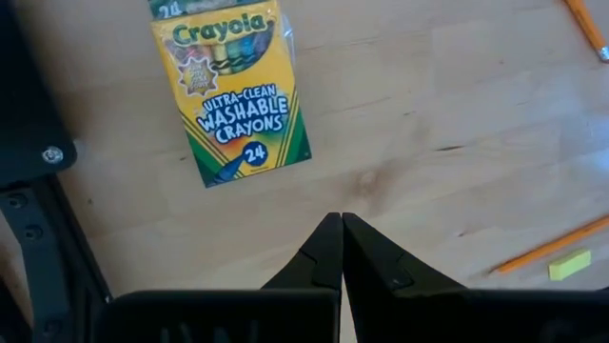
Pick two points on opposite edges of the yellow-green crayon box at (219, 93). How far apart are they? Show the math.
True span ≈ 6.8 cm
Edge pixels: (178, 105), (293, 73)
Apparent span = √((293 - 178)² + (105 - 73)²) = 119 px
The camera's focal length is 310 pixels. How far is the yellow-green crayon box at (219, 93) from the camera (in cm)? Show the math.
Depth = focal length × true span / apparent span = 310 × 6.8 / 119 = 17.7 cm
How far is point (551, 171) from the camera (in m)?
0.301
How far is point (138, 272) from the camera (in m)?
0.224
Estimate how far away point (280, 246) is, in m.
0.247
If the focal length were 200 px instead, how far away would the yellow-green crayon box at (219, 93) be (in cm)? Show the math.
Depth = focal length × true span / apparent span = 200 × 6.8 / 119 = 11.4 cm
